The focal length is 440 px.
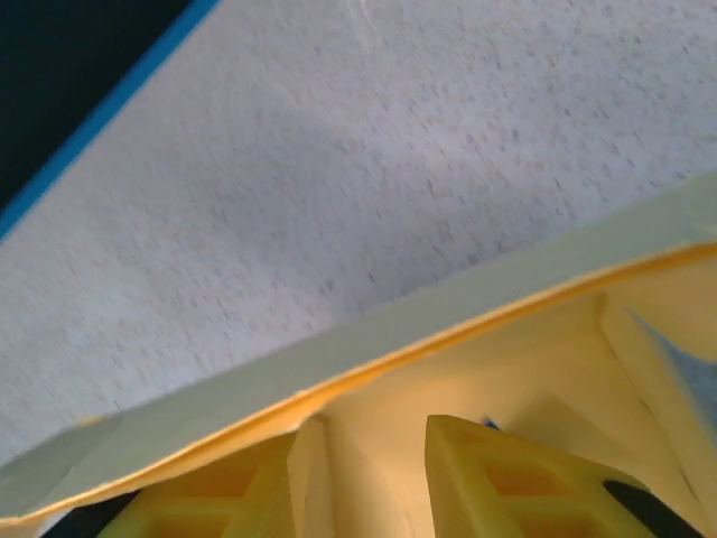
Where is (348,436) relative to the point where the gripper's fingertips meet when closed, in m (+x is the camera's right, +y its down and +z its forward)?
(-0.007, 0.045, 0.120)

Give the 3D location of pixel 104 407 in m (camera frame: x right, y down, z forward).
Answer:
(-0.176, 0.092, 0.299)

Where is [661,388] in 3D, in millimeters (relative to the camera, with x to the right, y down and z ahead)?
(115, 44, 165)

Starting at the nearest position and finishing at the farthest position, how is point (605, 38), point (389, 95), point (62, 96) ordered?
1. point (605, 38)
2. point (389, 95)
3. point (62, 96)

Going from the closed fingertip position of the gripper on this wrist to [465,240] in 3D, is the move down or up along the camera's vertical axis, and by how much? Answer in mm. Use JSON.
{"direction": "up", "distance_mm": 53}

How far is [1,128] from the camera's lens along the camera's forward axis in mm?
496

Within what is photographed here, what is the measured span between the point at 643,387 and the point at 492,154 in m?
0.150

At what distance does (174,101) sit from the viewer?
45.2cm

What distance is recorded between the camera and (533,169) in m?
0.244

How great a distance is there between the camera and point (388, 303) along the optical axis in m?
0.243

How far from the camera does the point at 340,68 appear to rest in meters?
0.358

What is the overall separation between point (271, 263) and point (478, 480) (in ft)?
0.803

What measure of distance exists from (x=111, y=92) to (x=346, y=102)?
38.9cm

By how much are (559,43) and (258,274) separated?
245 mm

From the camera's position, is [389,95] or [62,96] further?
[62,96]

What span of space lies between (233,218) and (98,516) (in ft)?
0.953

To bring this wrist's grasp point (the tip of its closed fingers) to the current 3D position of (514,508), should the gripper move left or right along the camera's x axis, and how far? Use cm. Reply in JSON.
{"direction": "right", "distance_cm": 1.9}

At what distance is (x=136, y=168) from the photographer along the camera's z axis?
0.424 m

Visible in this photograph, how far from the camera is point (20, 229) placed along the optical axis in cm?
47.0

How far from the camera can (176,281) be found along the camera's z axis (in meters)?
0.326

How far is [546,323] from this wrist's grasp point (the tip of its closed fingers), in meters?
0.124

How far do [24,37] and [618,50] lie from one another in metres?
0.576

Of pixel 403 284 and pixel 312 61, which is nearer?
pixel 403 284

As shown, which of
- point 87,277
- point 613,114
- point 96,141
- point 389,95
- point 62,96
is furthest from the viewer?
point 62,96

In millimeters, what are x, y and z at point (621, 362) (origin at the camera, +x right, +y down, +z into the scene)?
(106, 36, 177)

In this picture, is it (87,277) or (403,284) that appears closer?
(403,284)

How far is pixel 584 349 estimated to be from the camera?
0.598 ft
